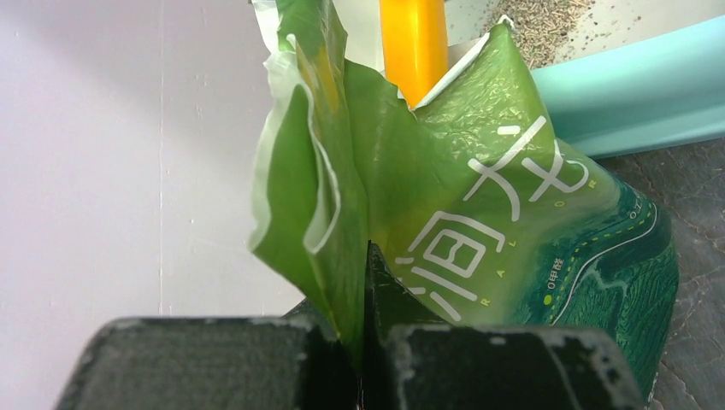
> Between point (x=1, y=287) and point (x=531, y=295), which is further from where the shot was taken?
point (x=1, y=287)
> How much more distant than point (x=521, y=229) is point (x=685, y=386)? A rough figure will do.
3 inches
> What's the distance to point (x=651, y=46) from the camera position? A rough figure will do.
6 inches
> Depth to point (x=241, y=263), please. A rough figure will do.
22 inches
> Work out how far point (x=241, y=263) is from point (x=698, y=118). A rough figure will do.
21 inches
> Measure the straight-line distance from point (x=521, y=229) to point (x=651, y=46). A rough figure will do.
4 inches
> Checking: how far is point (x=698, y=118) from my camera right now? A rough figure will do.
7 inches
